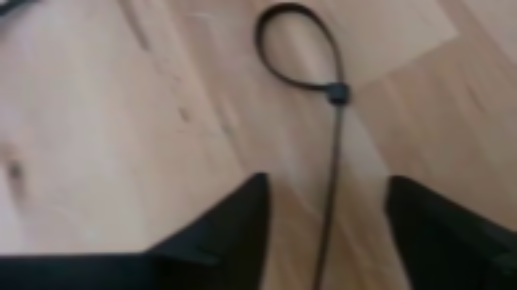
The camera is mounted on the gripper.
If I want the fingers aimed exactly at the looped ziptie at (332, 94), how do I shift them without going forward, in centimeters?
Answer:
0.2 cm left, then 3.2 cm up
